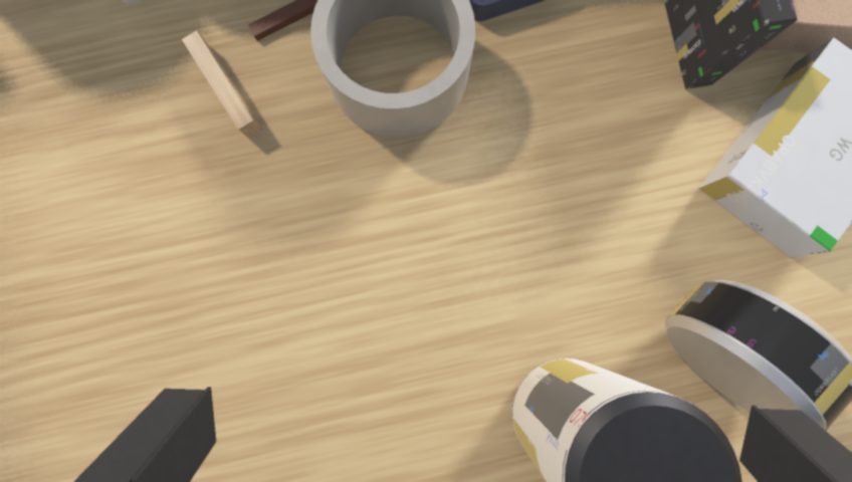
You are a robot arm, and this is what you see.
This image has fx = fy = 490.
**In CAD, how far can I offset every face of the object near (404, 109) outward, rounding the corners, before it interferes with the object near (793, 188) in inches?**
6.4 inches

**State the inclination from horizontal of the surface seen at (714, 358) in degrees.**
90°

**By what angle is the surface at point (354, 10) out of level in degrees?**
90°

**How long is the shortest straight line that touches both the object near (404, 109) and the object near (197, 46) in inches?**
2.0 inches

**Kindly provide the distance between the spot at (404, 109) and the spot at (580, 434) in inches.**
7.4 inches

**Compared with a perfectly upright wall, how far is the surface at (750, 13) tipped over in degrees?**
0°

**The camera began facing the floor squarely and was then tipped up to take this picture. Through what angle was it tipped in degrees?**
7°

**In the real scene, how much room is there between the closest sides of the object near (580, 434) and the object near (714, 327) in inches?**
1.6 inches

